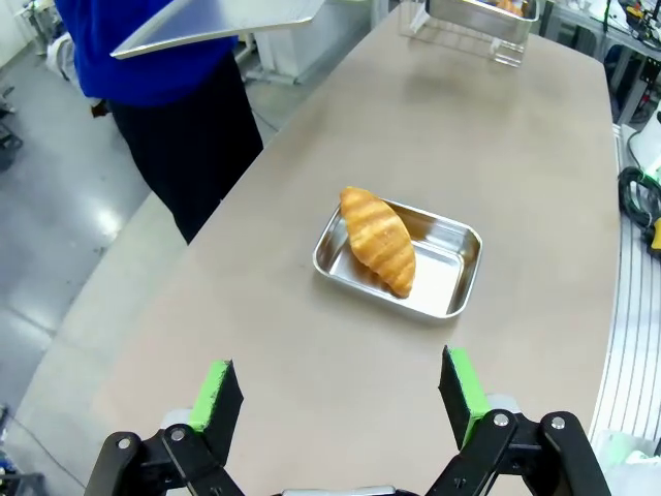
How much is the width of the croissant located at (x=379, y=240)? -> approx. 2.7 inches
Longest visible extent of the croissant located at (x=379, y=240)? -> approx. 4.9 inches
